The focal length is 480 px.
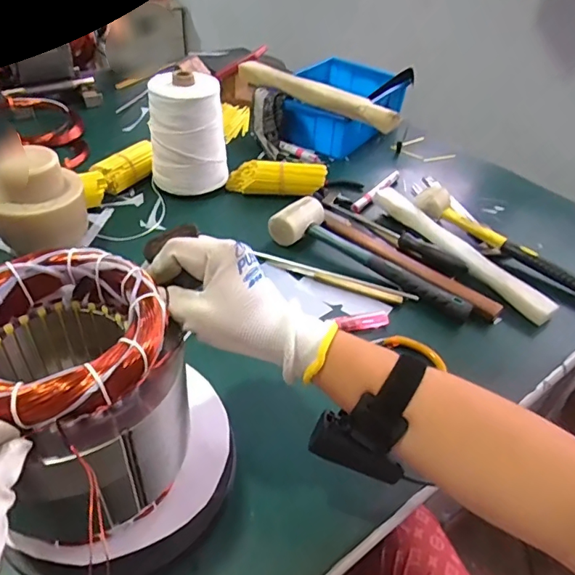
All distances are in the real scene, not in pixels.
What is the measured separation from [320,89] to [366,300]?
0.438 metres

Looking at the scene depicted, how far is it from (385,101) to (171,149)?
1.642 feet

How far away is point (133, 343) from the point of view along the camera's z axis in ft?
0.920

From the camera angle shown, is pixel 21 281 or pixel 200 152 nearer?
pixel 21 281

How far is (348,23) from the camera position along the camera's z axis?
179.4 cm

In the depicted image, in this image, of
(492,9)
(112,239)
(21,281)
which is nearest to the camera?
(21,281)

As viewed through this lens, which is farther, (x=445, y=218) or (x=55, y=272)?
(x=445, y=218)

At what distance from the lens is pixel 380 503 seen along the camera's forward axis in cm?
40.7

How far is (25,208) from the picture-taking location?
0.551 metres

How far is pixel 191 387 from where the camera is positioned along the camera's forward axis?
0.465 meters

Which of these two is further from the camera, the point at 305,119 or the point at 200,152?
the point at 305,119

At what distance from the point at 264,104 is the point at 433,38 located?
904 millimetres

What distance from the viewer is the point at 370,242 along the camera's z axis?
68.2cm

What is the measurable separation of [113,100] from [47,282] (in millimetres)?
807

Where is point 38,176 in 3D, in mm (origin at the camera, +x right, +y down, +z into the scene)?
(-292, -131, 564)

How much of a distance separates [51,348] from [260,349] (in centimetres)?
16.5

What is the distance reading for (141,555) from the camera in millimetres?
366

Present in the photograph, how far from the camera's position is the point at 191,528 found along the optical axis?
0.388m

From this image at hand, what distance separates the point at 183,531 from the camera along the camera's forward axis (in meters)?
0.384

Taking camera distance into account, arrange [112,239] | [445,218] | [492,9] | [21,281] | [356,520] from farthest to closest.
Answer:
[492,9] > [445,218] > [112,239] > [356,520] > [21,281]

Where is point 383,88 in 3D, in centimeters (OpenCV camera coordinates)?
(20.2, -41.8, 100.9)

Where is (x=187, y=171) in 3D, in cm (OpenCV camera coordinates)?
(-15.0, -17.4, 72.3)

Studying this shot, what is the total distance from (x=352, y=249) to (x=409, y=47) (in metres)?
1.272
